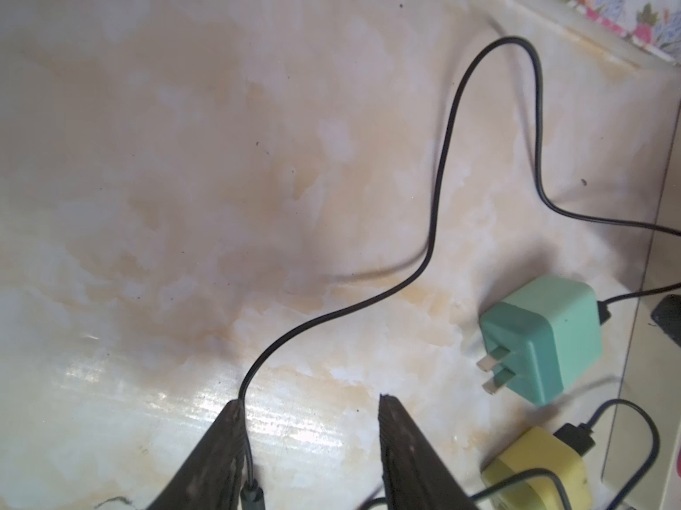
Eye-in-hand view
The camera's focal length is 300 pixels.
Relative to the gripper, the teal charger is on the right.
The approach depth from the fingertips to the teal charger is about 4.0 cm.
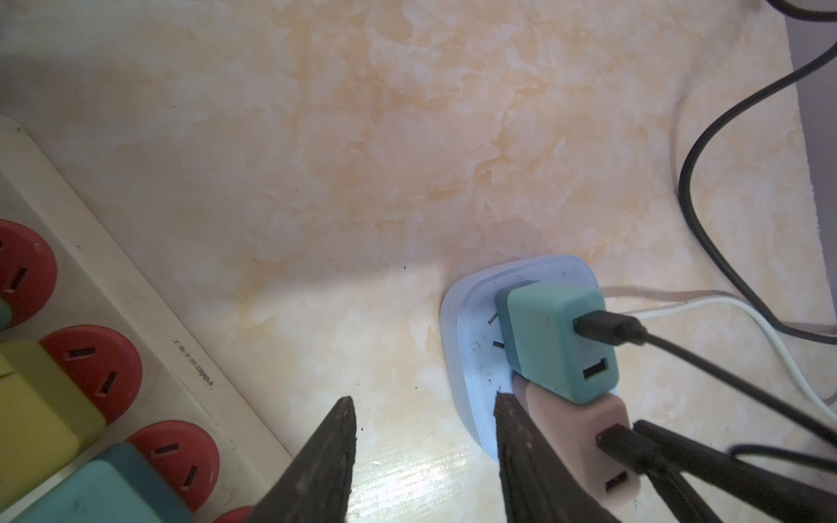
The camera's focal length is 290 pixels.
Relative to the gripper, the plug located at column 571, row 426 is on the right.
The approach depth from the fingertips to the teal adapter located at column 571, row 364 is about 2.3 cm.
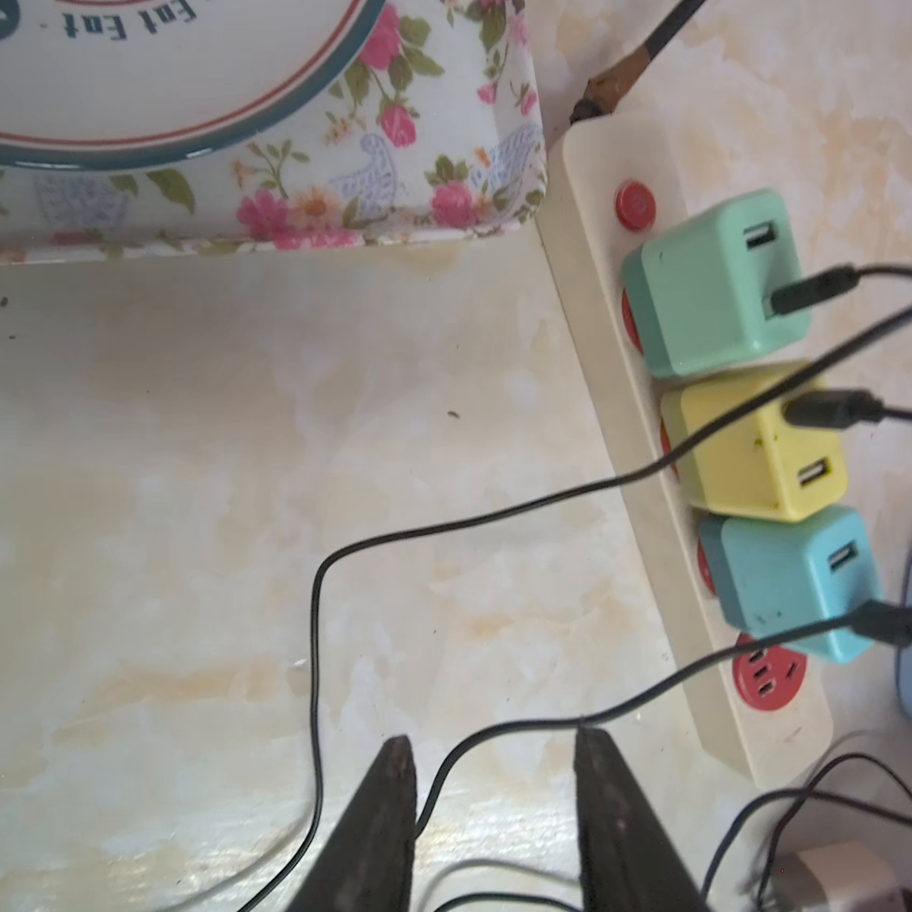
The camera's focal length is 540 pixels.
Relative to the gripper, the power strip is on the right.
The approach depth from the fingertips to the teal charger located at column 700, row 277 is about 9.9 cm.
